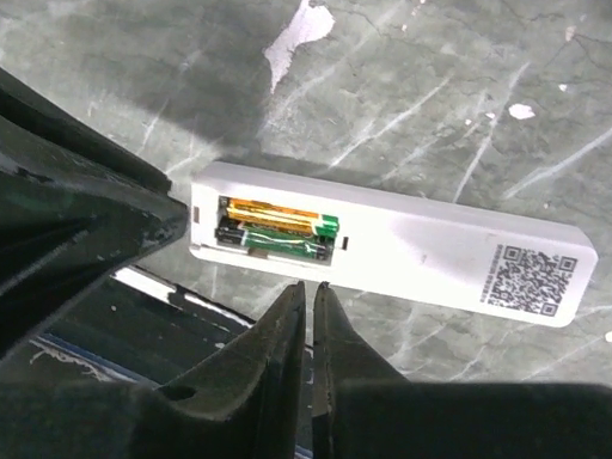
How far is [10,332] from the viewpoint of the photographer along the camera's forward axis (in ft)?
0.437

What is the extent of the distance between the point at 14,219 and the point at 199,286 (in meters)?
0.124

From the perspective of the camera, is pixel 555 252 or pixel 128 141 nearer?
pixel 555 252

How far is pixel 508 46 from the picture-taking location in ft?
0.562

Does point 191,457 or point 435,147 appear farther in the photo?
point 435,147

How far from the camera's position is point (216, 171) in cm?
19.8

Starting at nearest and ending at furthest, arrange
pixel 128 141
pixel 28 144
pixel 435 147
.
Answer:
1. pixel 28 144
2. pixel 435 147
3. pixel 128 141

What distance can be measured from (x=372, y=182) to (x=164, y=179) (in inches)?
3.09

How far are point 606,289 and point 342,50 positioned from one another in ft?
0.460

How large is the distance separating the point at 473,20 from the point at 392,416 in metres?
0.168

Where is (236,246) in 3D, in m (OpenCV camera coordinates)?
(-0.027, 0.007, 0.204)

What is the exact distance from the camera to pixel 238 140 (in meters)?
0.204

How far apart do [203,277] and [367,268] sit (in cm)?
8.1

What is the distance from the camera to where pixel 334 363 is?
0.281 ft

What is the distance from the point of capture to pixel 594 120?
0.176 metres

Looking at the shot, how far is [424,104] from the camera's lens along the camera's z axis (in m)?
0.185

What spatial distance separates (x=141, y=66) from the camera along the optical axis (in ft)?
0.652

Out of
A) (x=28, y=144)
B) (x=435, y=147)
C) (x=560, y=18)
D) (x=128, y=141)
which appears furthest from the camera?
(x=128, y=141)

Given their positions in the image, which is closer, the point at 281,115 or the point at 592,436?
the point at 592,436

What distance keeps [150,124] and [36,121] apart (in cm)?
8.4

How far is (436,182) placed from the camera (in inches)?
7.74

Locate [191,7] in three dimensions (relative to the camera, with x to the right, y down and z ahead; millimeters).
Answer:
(-40, -79, 186)

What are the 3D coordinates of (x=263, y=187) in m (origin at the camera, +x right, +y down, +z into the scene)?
(-0.015, -0.015, 0.189)
